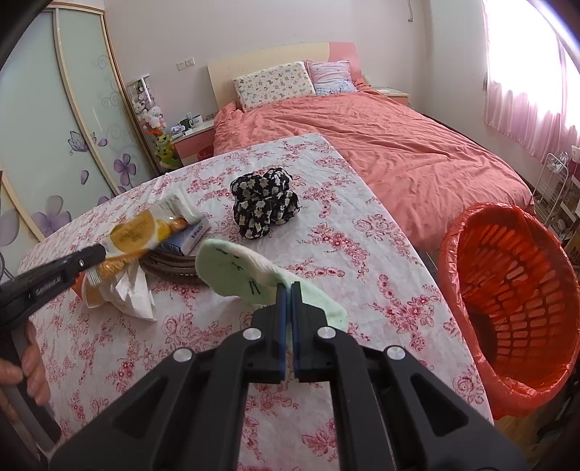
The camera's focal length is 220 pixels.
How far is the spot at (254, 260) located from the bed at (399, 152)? Around 95.6cm.
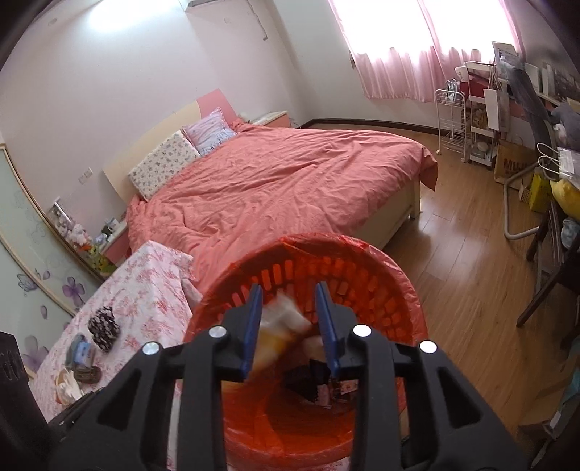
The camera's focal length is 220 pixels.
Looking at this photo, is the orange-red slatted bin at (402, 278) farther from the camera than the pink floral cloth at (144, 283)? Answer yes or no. No.
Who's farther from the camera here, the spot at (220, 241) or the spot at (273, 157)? The spot at (273, 157).
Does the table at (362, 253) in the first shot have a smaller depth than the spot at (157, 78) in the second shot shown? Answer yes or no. Yes.
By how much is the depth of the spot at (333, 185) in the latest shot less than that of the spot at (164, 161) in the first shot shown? 114.8cm.
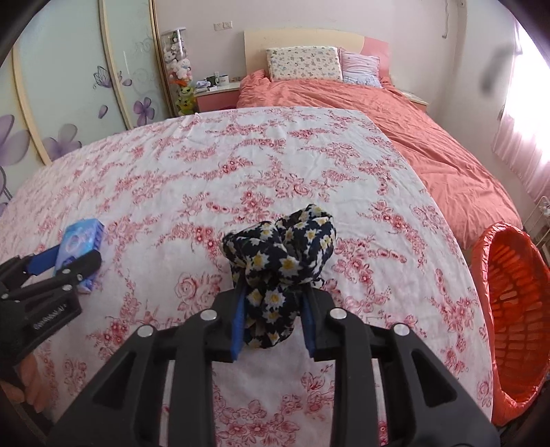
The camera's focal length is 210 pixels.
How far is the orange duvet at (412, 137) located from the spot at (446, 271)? Around 107.9cm.
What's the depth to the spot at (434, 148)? Around 80.3cm.
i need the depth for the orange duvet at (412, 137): Around 87.7cm.
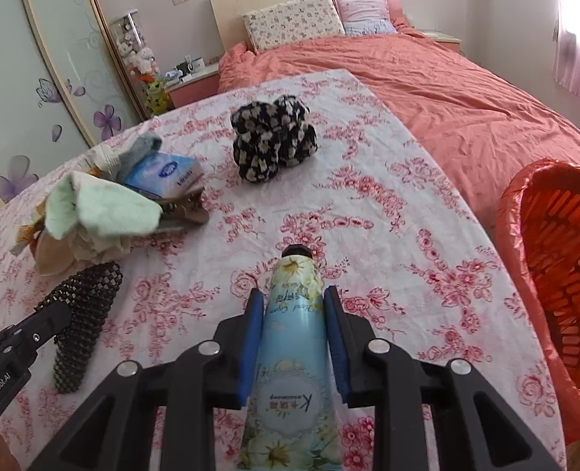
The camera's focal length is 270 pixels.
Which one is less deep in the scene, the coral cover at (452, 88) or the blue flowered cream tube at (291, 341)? The blue flowered cream tube.
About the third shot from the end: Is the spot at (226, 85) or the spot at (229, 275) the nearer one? The spot at (229, 275).
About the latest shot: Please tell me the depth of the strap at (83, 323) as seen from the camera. Around 14.4cm.
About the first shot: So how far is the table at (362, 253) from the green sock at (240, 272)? Around 11.7cm.
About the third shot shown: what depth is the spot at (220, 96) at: Around 159.5cm.
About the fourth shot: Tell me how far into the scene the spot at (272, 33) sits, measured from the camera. Around 153.1cm.
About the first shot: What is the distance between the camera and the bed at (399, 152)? Around 84.3cm.
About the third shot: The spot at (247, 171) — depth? Around 21.8cm.
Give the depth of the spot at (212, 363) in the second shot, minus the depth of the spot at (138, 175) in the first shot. -165.9cm.
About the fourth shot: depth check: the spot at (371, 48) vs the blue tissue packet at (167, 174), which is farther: The spot at (371, 48).
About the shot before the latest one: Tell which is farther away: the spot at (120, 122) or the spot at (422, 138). The spot at (120, 122).
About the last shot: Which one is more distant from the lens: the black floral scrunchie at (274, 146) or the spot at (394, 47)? The spot at (394, 47).
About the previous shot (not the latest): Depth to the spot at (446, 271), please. Around 13.1cm.
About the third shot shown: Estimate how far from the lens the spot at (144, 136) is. Around 32.0cm.
